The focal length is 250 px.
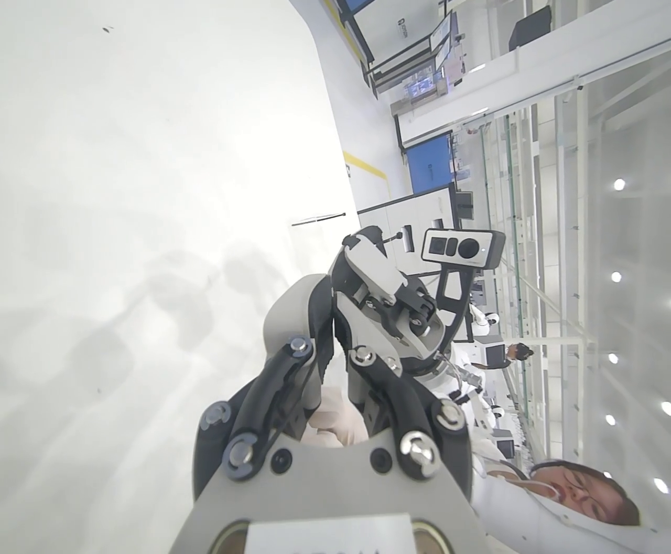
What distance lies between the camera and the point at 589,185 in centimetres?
302.7

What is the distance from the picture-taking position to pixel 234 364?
216 mm

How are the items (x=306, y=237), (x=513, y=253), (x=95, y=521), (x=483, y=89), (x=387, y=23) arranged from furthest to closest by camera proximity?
(x=513, y=253)
(x=483, y=89)
(x=387, y=23)
(x=306, y=237)
(x=95, y=521)

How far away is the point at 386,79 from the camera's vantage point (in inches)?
110.68

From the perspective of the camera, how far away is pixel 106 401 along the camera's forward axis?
137 mm

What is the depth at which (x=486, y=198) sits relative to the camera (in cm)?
398.5

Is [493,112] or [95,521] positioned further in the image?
[493,112]

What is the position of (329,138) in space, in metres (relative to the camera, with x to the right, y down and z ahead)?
(-0.004, -0.294, 0.448)

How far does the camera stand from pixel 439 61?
2.537 m

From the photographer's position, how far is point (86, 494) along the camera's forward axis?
0.122 m

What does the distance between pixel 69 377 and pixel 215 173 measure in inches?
7.51

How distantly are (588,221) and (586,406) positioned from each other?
2811mm

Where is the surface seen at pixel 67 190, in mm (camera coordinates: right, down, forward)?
(-154, -60, 133)

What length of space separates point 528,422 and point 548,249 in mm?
3045

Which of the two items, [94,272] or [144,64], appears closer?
[94,272]

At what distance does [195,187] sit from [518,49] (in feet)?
13.876

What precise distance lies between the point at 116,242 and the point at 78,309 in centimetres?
4.7

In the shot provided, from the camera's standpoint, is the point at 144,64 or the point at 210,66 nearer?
the point at 144,64

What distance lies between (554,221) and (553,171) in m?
0.745

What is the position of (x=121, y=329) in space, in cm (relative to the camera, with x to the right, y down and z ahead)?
(-13.3, 2.3, 14.8)

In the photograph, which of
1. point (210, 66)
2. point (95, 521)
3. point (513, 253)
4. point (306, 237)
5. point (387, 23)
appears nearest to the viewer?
point (95, 521)

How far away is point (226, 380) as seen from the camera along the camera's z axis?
0.680 ft

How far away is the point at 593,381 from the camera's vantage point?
134.04 inches
